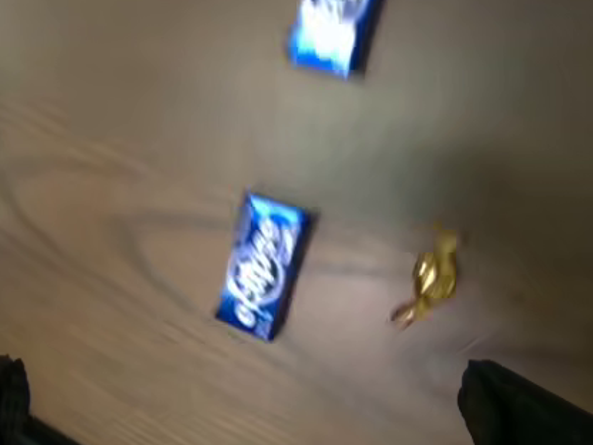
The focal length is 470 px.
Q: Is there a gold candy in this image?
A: Yes
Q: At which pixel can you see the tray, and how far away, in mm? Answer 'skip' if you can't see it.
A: skip
